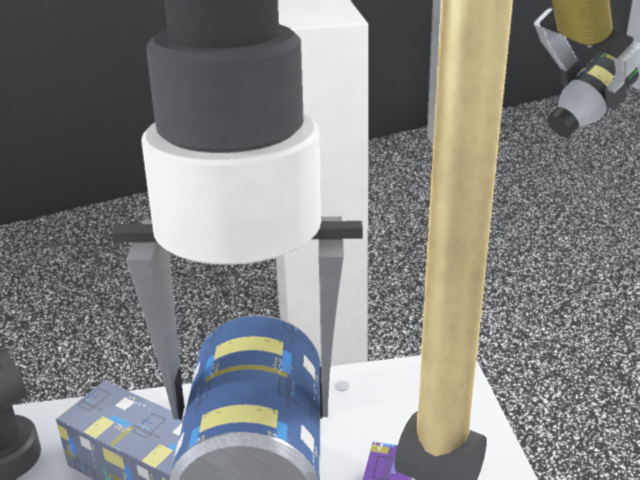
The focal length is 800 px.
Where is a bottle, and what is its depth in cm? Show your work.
Pixel: (586, 96)
Edge pixels: (571, 81), (603, 114)
Size in the image = √((603 - 571)² + (114 - 81)²) = 46 px
Actual size ≈ 4.6 cm
Depth = focal length · actual size / size in the image = 800 · 4.6 / 46 = 80.0 cm
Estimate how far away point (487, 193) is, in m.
0.524
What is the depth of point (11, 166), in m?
2.923
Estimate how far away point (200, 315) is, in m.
2.473
